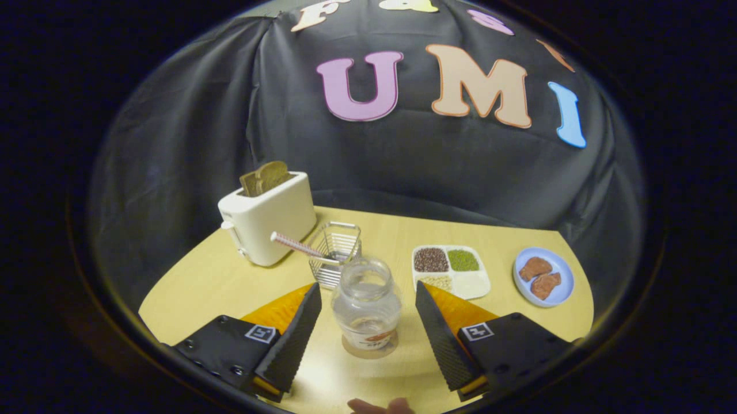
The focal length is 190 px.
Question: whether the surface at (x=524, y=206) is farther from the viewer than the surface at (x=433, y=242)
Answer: yes

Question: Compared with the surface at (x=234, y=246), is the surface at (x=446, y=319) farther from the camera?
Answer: no

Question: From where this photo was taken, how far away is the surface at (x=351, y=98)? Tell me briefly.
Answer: Estimated at 20.8 inches.

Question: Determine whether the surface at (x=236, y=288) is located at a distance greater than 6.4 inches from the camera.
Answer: yes

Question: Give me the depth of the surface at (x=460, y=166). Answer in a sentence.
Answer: The depth is 21.2 inches.

